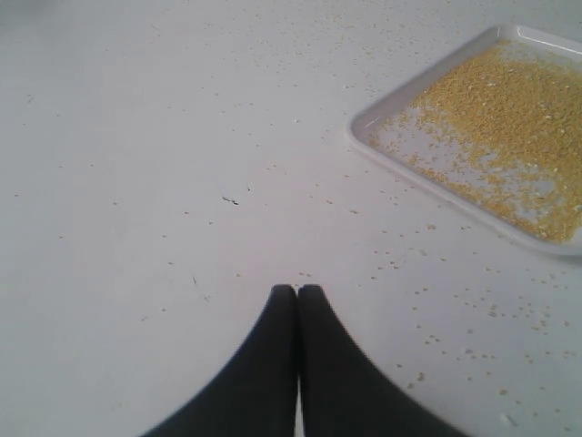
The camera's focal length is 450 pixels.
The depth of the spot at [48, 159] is 0.369 metres.
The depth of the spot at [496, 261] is 0.275 metres.
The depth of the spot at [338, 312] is 0.255 metres.
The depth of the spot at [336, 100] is 0.405 metres.
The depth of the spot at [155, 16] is 0.557 metres.
